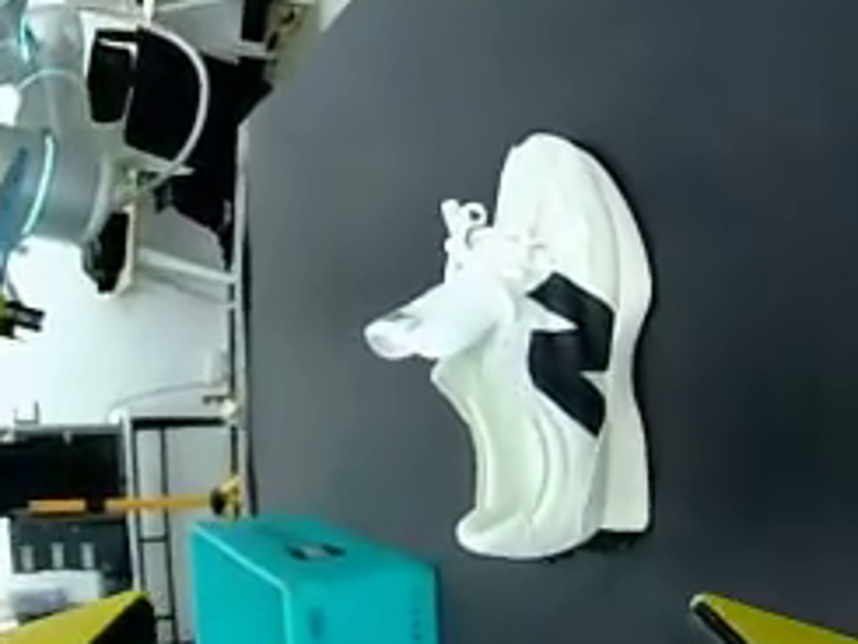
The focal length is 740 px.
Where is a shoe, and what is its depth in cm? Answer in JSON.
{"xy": [527, 330], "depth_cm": 45.8}
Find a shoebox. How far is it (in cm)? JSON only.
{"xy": [316, 624], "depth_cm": 63.0}
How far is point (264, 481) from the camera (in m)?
1.145
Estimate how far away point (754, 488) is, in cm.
39.7
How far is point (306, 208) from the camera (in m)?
1.017
